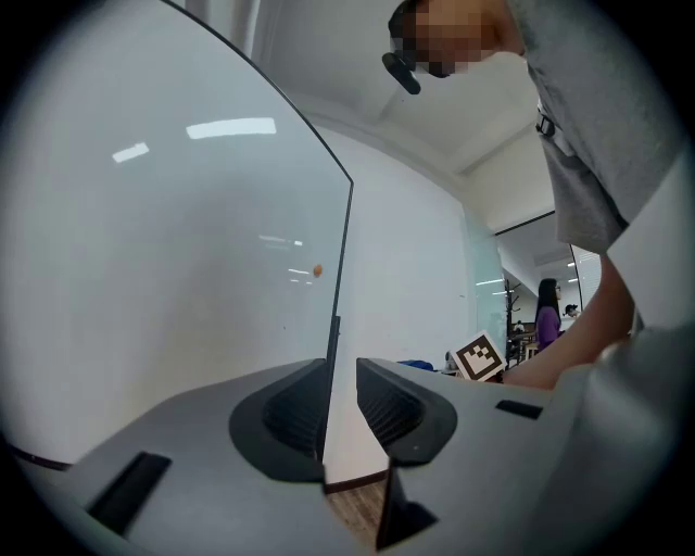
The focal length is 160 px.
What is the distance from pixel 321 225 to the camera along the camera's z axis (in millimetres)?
499

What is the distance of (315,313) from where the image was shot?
1.532 feet

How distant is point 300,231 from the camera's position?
0.421 meters

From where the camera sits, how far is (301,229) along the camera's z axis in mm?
425

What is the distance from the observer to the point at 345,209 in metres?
0.624

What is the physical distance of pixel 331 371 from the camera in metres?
0.497

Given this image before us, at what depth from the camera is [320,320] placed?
1.594 ft

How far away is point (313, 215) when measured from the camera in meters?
0.464

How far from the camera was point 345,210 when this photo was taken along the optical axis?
24.54 inches
